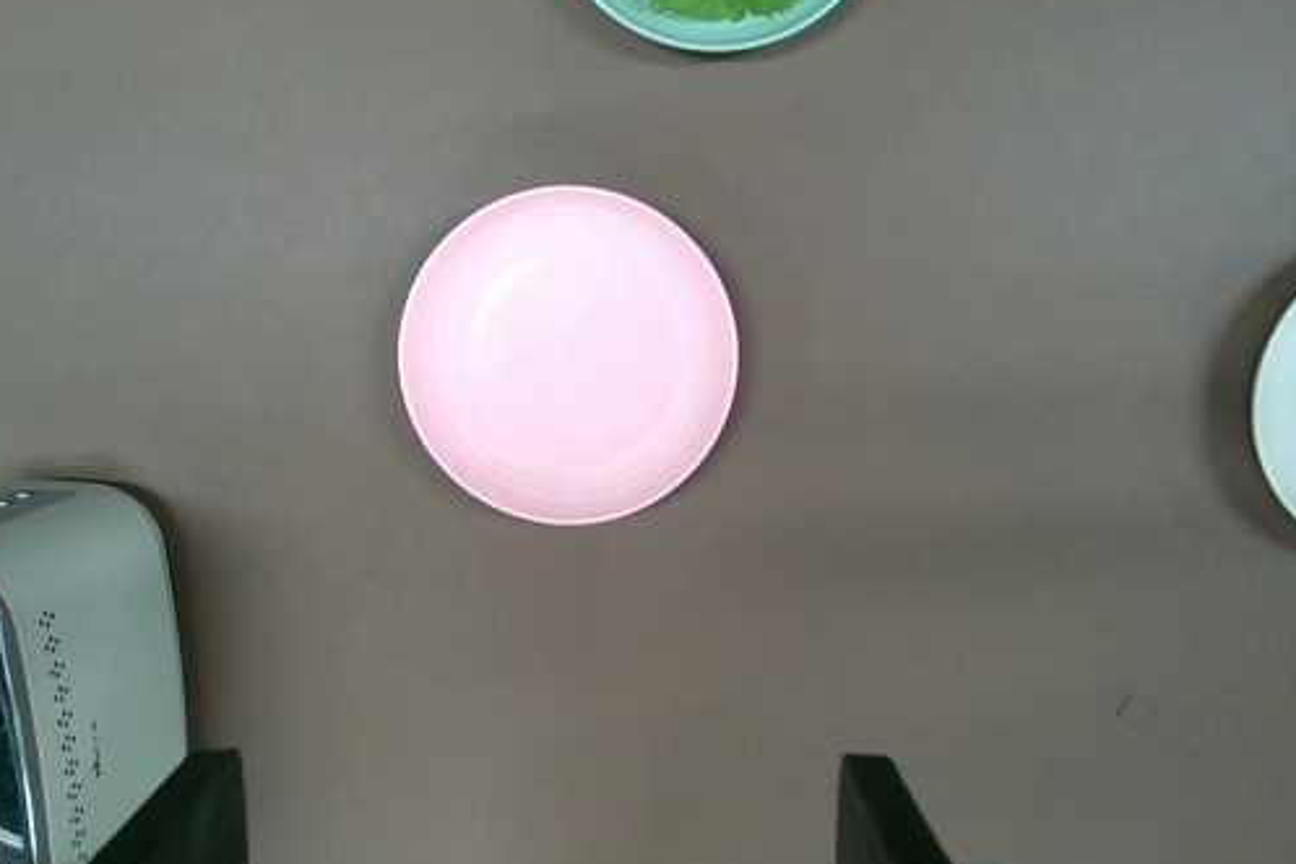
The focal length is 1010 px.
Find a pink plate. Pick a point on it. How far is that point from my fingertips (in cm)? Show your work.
Where the fingertips would meet: pixel (540, 816), depth ≈ 16.4 cm
Pink plate: pixel (571, 352), depth ≈ 61.3 cm
Forward = object depth - fingertip depth = 61.3 - 16.4 = 44.9 cm
Right of the fingertips ≈ -1.0 cm
Down from the fingertips ≈ -11.2 cm
Distance = √(forward² + right² + down²) = √(44.9² + (-1.0)² + (-11.2)²) = 46.3 cm
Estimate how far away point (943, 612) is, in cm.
63.2
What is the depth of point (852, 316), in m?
0.608
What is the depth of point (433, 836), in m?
0.665
